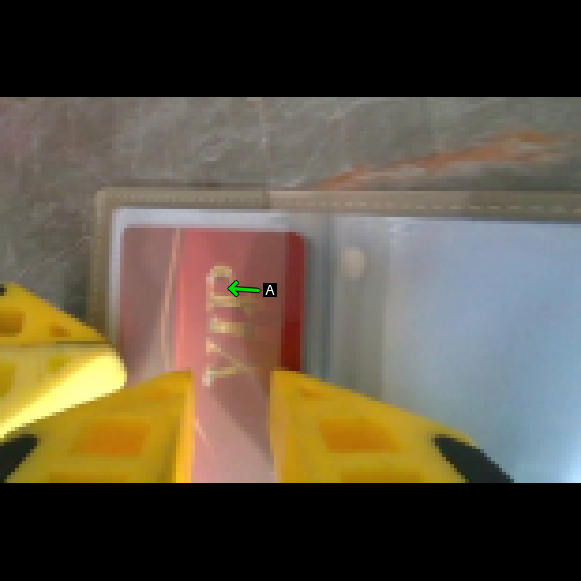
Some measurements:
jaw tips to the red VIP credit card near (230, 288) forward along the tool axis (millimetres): 21
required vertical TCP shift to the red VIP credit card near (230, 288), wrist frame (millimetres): up 13
